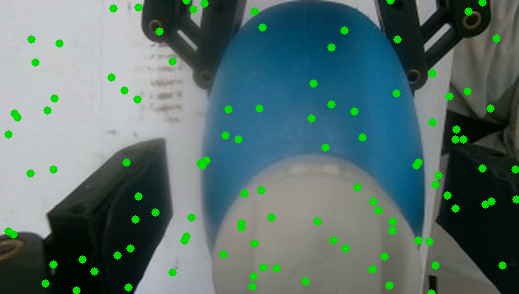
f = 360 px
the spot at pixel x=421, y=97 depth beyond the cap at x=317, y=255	248mm
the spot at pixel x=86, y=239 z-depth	82mm
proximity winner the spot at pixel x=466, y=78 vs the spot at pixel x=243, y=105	The spot at pixel x=243, y=105
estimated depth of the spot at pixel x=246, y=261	46mm
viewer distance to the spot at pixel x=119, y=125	332mm
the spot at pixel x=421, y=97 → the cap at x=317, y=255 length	283mm
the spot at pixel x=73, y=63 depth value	333mm
